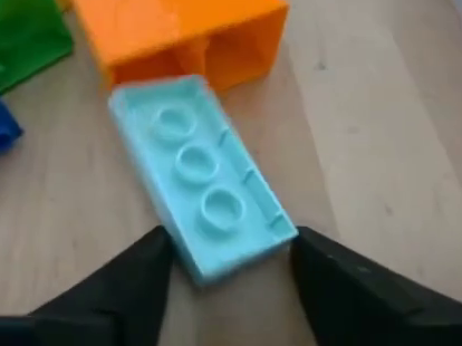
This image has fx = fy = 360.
| fingertips to the orange brick @ (177, 23) along approach axis | 10 mm |
| required vertical TCP shift to the orange brick @ (177, 23), wrist frame | Up: 61 mm |
| gripper lateral delta to the orange brick @ (177, 23) | Left: 15 mm |
